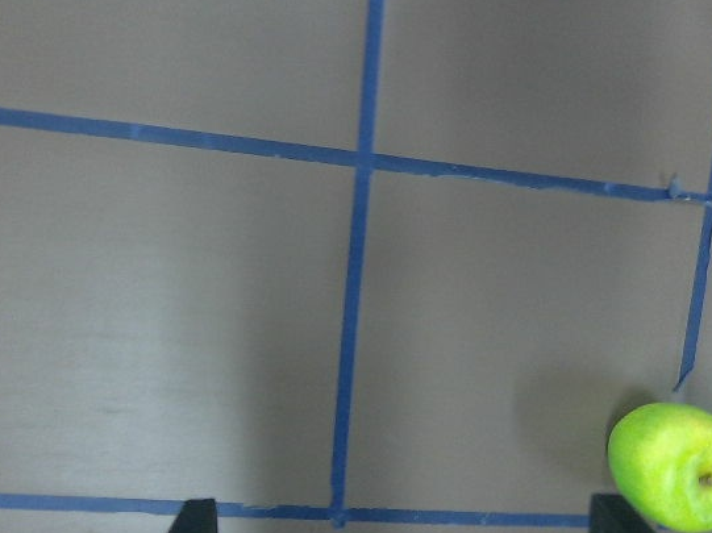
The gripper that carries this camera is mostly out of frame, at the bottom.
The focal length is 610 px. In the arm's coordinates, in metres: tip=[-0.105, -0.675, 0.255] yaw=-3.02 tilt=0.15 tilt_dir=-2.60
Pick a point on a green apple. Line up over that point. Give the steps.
Green apple: pixel (681, 466)
Going straight down, the gripper lands at: (321, 353)
Offset right in the picture ≈ 0.235 m
Offset up in the picture ≈ -0.078 m
Picture right, in the arm's axes = (cos(yaw), sin(yaw)) = (cos(-3.02), sin(-3.02)) = (-0.993, -0.121)
Picture up, in the arm's axes = (-sin(yaw), cos(yaw)) = (0.121, -0.993)
Move = offset right * picture right + offset up * picture up = 0.235 * (-0.993, -0.121) + (-0.078) * (0.121, -0.993) = (-0.243, 0.049) m
Target = tip + move = (-0.105, -0.675) + (-0.243, 0.049) = (-0.348, -0.626) m
Distance to move = sqrt((-0.243)^2 + 0.049^2) = 0.248 m
Lined up to begin with (within 0.02 m)? 0.248 >= 0.02, so no
